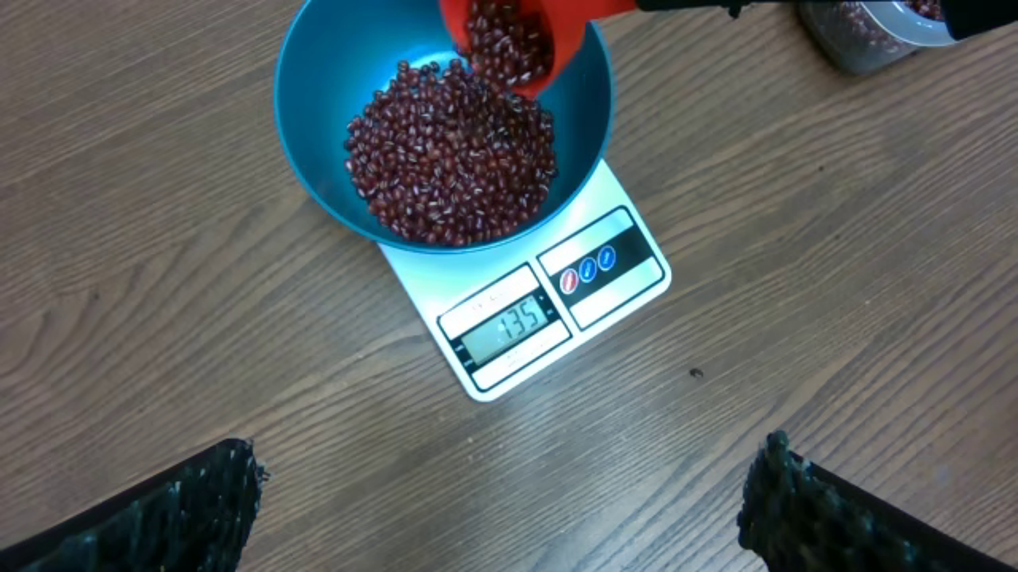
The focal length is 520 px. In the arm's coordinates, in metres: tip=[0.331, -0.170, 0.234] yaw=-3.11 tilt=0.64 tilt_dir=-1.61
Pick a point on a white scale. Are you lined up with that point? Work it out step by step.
White scale: at (514, 301)
Going straight down, the gripper lands at: (488, 408)
Gap right in the picture ≈ 0.015 m
Gap up in the picture ≈ 0.066 m
Picture right, in the arm's axes = (cos(yaw), sin(yaw)) = (cos(-3.11), sin(-3.11)) = (-1.000, -0.032)
Picture up, in the arm's axes = (-sin(yaw), cos(yaw)) = (0.032, -1.000)
Move = gap right · picture right + gap up · picture up = 0.015 · (-1.000, -0.032) + 0.066 · (0.032, -1.000) = (-0.013, -0.066) m
Goal = tip + move = (0.331, -0.170) + (-0.013, -0.066) = (0.318, -0.236) m
Distance to move = √((-0.013)² + (-0.066)²) = 0.067 m
Lined up (within 0.02 m)? 0.067 ≥ 0.02, so no
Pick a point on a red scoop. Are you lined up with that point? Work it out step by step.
Red scoop: at (570, 23)
Going straight down, the gripper lands at: (488, 408)
Gap right in the picture ≈ 0.026 m
Gap up in the picture ≈ 0.146 m
Picture right, in the arm's axes = (cos(yaw), sin(yaw)) = (cos(-3.11), sin(-3.11)) = (-1.000, -0.032)
Picture up, in the arm's axes = (-sin(yaw), cos(yaw)) = (0.032, -1.000)
Move = gap right · picture right + gap up · picture up = 0.026 · (-1.000, -0.032) + 0.146 · (0.032, -1.000) = (-0.021, -0.147) m
Goal = tip + move = (0.331, -0.170) + (-0.021, -0.147) = (0.310, -0.317) m
Distance to move = √((-0.021)² + (-0.147)²) = 0.148 m
Lined up (within 0.02 m)? 0.148 ≥ 0.02, so no
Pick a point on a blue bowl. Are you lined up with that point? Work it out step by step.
Blue bowl: at (347, 40)
Going straight down, the gripper lands at: (488, 408)
Gap right in the picture ≈ -0.083 m
Gap up in the picture ≈ 0.203 m
Picture right, in the arm's axes = (cos(yaw), sin(yaw)) = (cos(-3.11), sin(-3.11)) = (-1.000, -0.032)
Picture up, in the arm's axes = (-sin(yaw), cos(yaw)) = (0.032, -1.000)
Move = gap right · picture right + gap up · picture up = -0.083 · (-1.000, -0.032) + 0.203 · (0.032, -1.000) = (0.089, -0.200) m
Goal = tip + move = (0.331, -0.170) + (0.089, -0.200) = (0.420, -0.370) m
Distance to move = √(0.089² + (-0.200)²) = 0.219 m
Lined up (within 0.02 m)? 0.219 ≥ 0.02, so no
